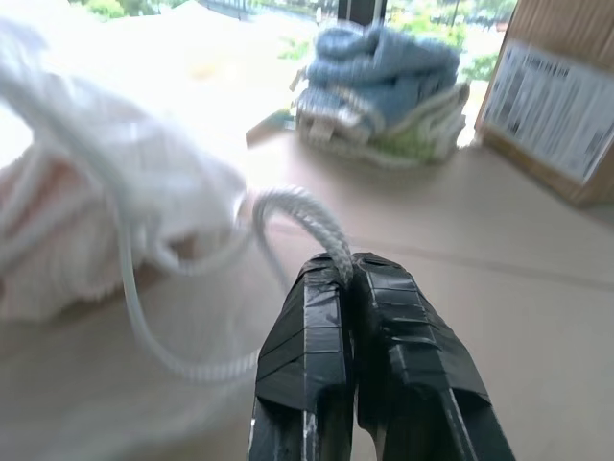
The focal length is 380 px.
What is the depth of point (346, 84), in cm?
32.3
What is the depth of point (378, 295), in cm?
6.8
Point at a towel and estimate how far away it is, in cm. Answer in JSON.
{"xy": [369, 76], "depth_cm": 31.5}
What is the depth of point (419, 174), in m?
0.306
